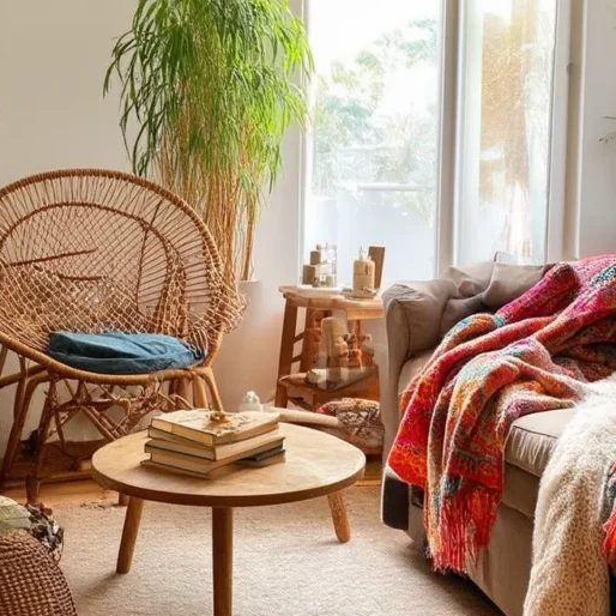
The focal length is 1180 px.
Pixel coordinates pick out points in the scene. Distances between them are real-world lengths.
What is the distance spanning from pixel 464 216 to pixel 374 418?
99 centimetres

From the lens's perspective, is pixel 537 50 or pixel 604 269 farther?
pixel 537 50

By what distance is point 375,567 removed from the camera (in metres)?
2.90

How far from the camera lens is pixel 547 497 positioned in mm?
2310

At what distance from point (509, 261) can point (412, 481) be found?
1.34m

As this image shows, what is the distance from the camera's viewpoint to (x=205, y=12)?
11.8 ft

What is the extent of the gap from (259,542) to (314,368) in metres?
1.19

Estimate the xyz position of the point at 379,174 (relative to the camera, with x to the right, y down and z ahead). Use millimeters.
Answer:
(265, -498, 4392)

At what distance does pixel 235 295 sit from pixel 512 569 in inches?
58.5

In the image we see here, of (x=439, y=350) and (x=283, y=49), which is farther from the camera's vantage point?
(x=283, y=49)

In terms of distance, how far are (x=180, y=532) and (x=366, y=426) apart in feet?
2.67

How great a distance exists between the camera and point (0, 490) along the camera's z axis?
3540mm

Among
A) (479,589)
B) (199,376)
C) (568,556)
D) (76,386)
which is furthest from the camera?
(76,386)

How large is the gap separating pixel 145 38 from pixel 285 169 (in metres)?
0.77

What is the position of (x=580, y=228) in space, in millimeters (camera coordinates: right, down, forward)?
(855, -250, 3728)

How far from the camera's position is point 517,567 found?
2459 millimetres

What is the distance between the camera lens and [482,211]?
4.22 metres

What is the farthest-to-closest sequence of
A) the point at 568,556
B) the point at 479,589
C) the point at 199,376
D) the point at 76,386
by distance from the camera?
the point at 76,386 → the point at 199,376 → the point at 479,589 → the point at 568,556

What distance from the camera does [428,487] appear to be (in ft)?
8.98

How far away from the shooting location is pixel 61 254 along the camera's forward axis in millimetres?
3780

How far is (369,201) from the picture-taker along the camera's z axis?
4399 mm

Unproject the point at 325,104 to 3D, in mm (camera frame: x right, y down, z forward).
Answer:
(63, -742, 4302)
